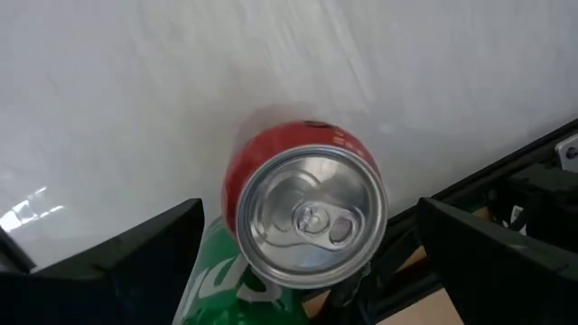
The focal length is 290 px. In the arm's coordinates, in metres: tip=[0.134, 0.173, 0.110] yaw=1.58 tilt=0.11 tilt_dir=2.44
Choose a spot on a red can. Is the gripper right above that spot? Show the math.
Red can: pixel (311, 217)
Going straight down, the gripper lands at: (313, 211)
Offset right in the image ~ -0.002 m
Offset up in the image ~ 0.001 m
Image right, in the arm's axes = (cos(yaw), sin(yaw)) = (cos(1.58), sin(1.58)) = (-0.009, 1.000)
Image up, in the arm's axes = (-sin(yaw), cos(yaw)) = (-1.000, -0.009)
Move = offset right * image right + offset up * image up = -0.002 * (-0.009, 1.000) + 0.001 * (-1.000, -0.009) = (-0.001, -0.002) m
New position = tip + move = (0.134, 0.173) + (-0.001, -0.002) = (0.133, 0.171) m
Distance to move = sqrt((-0.001)**2 + (-0.002)**2) = 0.002 m
Lined up (within 0.02 m)? 0.002 < 0.02, so yes
